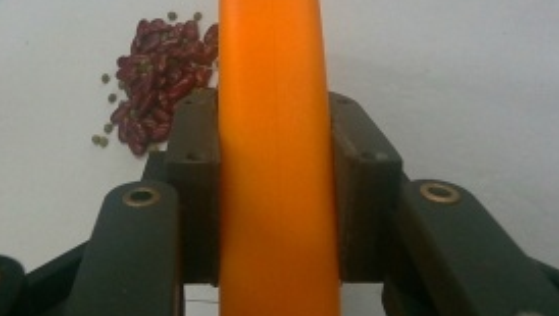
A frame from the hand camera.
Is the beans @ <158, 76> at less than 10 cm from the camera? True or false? false
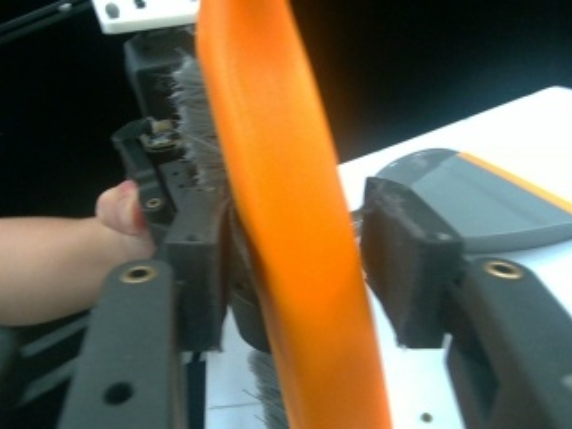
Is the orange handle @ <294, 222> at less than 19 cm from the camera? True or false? true
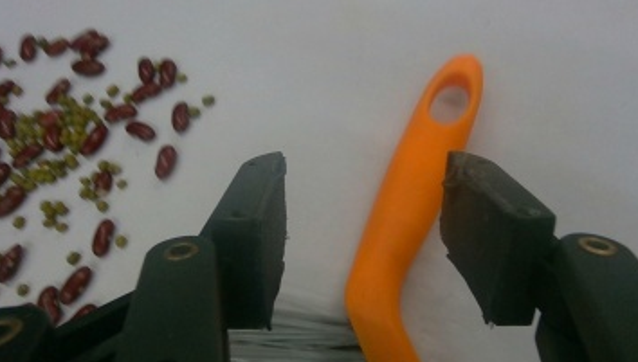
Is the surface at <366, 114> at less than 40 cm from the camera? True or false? true
